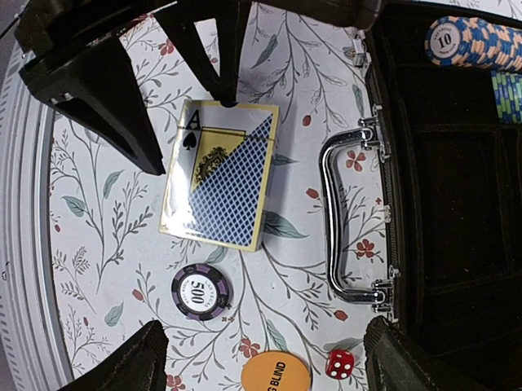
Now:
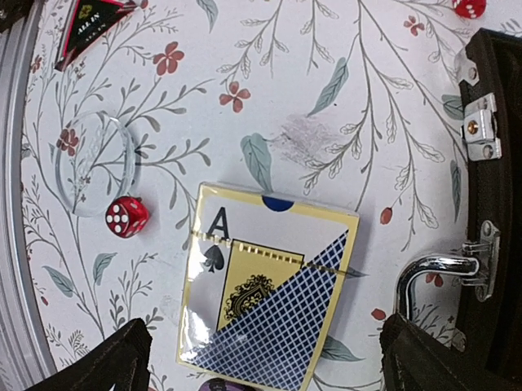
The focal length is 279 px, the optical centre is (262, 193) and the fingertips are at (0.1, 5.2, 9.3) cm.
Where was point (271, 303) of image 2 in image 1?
[226, 165]
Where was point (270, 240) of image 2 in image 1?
[224, 124]
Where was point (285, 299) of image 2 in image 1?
[235, 161]
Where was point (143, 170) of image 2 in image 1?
[149, 111]
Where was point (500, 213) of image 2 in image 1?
[379, 96]
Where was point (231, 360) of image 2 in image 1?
[198, 218]
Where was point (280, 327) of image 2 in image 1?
[232, 184]
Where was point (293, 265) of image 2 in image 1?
[239, 138]
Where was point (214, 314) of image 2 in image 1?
[188, 179]
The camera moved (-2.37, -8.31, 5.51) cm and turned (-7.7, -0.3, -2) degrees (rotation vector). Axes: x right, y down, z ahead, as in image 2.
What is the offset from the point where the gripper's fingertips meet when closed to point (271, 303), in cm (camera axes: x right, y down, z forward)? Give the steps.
Same point in image 1: (226, 165)
Lens distortion: small
With the camera's turn undone = (226, 165) rotated by (7.7, 0.3, 2) degrees = (228, 125)
Parallax in y = 125 - 303 = -178 px
Pixels from centre = 125 - 193 = -68 px
Depth = (focal length * move down - pixels from centre * move ahead) / parallax = (279 * (-8.31) - (-68) * 5.51) / (-178) = (-2318.49 - (-374.68)) / (-178) = -1943.81 / (-178) = 10.9 cm
Right of the camera: about 0.4 cm
Down from the camera: about 4.5 cm
From the fingertips = (right, down, depth) - fingertips = (0.4, 4.5, 10.9) - (0.1, 5.2, 9.3) = (0.3, -0.7, 1.6) cm
Is that point where the fingertips would close? no
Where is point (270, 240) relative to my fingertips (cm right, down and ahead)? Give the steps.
Same point in image 1: (224, 124)
Lens distortion: small
With the camera's turn undone = (224, 124) rotated by (7.7, 0.3, 2) degrees = (227, 81)
Parallax in y = 81 - 240 = -159 px
Pixels from centre = 81 - 193 = -112 px
Depth = (focal length * move down - pixels from centre * move ahead) / parallax = (279 * (-8.31) - (-112) * 5.51) / (-159) = (-2318.49 - (-617.12)) / (-159) = -1701.37 / (-159) = 10.7 cm
Right of the camera = (x - centre x) * depth / focal length = (270 - 262) * 10.7 / 279 = 0.3 cm
Down from the camera = (y - centre y) * depth / focal length = (240 - 193) * 10.7 / 279 = 1.8 cm
From the fingertips = (right, down, depth) - fingertips = (0.3, 1.8, 10.7) - (0.1, 5.2, 9.3) = (0.2, -3.4, 1.4) cm
Is that point where the fingertips would close? no
